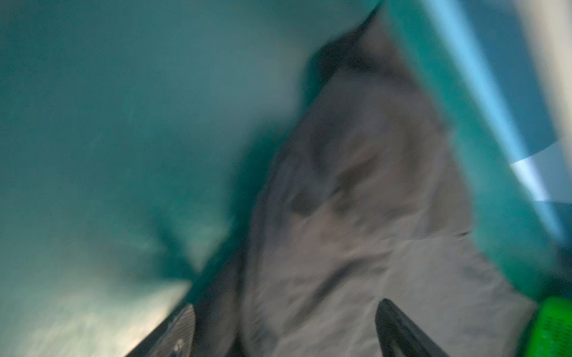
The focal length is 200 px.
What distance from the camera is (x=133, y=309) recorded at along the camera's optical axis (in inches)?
3.93

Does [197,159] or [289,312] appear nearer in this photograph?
[197,159]

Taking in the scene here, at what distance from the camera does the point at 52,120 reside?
0.08m

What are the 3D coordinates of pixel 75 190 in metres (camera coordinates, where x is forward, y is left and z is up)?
(0.085, 0.088, -0.001)

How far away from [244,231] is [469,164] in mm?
242

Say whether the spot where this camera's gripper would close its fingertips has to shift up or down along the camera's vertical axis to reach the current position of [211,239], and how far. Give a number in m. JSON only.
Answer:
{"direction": "up", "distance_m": 0.024}

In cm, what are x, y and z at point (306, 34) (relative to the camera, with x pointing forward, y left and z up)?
(11.6, -1.3, 8.4)

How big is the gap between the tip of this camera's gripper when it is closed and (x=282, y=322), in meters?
0.05

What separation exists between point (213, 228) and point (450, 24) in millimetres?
239

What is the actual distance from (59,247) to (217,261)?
2.64 inches

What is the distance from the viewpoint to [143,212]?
0.10 metres

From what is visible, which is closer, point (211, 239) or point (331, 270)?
point (211, 239)

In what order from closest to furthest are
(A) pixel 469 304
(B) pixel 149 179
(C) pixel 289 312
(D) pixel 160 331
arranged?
(D) pixel 160 331 → (B) pixel 149 179 → (C) pixel 289 312 → (A) pixel 469 304

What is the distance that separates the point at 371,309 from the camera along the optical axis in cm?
17.4

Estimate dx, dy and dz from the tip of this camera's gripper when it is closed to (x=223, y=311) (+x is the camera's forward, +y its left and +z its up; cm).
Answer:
(1.8, 3.2, -1.4)

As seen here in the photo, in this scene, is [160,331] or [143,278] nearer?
[160,331]

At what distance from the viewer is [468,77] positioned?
0.19 m

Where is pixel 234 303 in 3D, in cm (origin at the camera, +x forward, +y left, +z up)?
(11.4, 2.8, -6.2)

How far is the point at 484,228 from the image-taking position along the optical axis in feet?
0.81

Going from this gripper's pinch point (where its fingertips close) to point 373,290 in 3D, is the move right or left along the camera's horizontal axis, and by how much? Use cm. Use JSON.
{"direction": "right", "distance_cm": 7.8}

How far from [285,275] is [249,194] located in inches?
2.24

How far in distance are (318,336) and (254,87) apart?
169 mm

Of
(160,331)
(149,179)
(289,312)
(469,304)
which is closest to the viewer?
(160,331)

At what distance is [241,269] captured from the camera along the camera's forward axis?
116 mm

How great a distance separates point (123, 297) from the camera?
9.7cm

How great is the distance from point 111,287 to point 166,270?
24mm

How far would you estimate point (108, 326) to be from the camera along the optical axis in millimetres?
96
